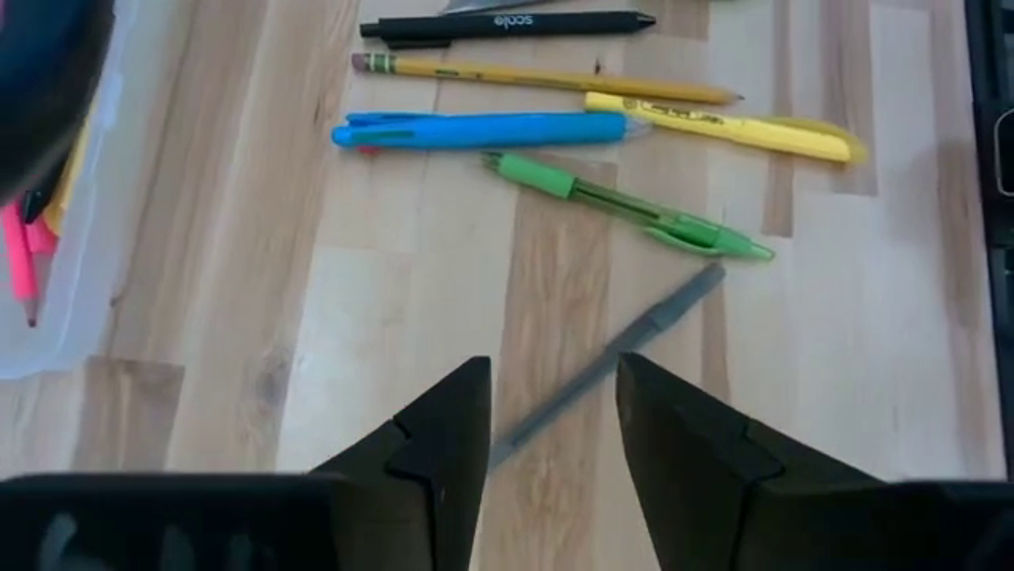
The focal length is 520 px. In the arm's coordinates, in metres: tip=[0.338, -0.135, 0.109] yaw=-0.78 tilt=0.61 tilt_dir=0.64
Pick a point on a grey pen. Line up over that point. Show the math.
Grey pen: at (667, 311)
Where the gripper would land: (507, 402)
Offset right in the image: about 0.071 m
Offset up in the image: about 0.041 m
Image right, in the arm's axes = (cos(yaw), sin(yaw)) = (cos(-0.78), sin(-0.78)) = (0.711, -0.703)
Image up, in the arm's axes = (-sin(yaw), cos(yaw)) = (0.703, 0.711)
Move = offset right * image right + offset up * image up = 0.071 * (0.711, -0.703) + 0.041 * (0.703, 0.711) = (0.079, -0.021) m
Target = tip + move = (0.338, -0.135) + (0.079, -0.021) = (0.417, -0.156) m
Distance to move = sqrt(0.079^2 + (-0.021)^2) = 0.082 m
Already lined up (within 0.02 m)? 0.082 >= 0.02, so no
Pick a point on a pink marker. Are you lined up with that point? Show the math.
Pink marker: at (29, 287)
Where the gripper would land: (507, 402)
Offset right in the image: about -0.196 m
Offset up in the image: about 0.043 m
Image right, in the arm's axes = (cos(yaw), sin(yaw)) = (cos(-0.78), sin(-0.78)) = (0.711, -0.703)
Image up, in the arm's axes = (-sin(yaw), cos(yaw)) = (0.703, 0.711)
Move = offset right * image right + offset up * image up = -0.196 * (0.711, -0.703) + 0.043 * (0.703, 0.711) = (-0.109, 0.168) m
Target = tip + move = (0.338, -0.135) + (-0.109, 0.168) = (0.229, 0.033) m
Distance to move = sqrt((-0.109)^2 + 0.168^2) = 0.200 m
Lined up (within 0.02 m)? 0.200 >= 0.02, so no
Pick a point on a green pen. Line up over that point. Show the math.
Green pen: at (674, 227)
Where the gripper would land: (507, 402)
Offset right in the image: about 0.075 m
Offset up in the image: about 0.078 m
Image right, in the arm's axes = (cos(yaw), sin(yaw)) = (cos(-0.78), sin(-0.78)) = (0.711, -0.703)
Image up, in the arm's axes = (-sin(yaw), cos(yaw)) = (0.703, 0.711)
Move = offset right * image right + offset up * image up = 0.075 * (0.711, -0.703) + 0.078 * (0.703, 0.711) = (0.108, 0.003) m
Target = tip + move = (0.338, -0.135) + (0.108, 0.003) = (0.446, -0.132) m
Distance to move = sqrt(0.108^2 + 0.003^2) = 0.108 m
Already lined up (within 0.02 m)? 0.108 >= 0.02, so no
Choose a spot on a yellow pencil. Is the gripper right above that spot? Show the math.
Yellow pencil: at (368, 62)
Where the gripper would land: (507, 402)
Offset right in the image: about -0.069 m
Offset up in the image: about 0.157 m
Image right, in the arm's axes = (cos(yaw), sin(yaw)) = (cos(-0.78), sin(-0.78)) = (0.711, -0.703)
Image up, in the arm's axes = (-sin(yaw), cos(yaw)) = (0.703, 0.711)
Move = offset right * image right + offset up * image up = -0.069 * (0.711, -0.703) + 0.157 * (0.703, 0.711) = (0.061, 0.160) m
Target = tip + move = (0.338, -0.135) + (0.061, 0.160) = (0.399, 0.025) m
Distance to move = sqrt(0.061^2 + 0.160^2) = 0.171 m
Lined up (within 0.02 m)? 0.171 >= 0.02, so no
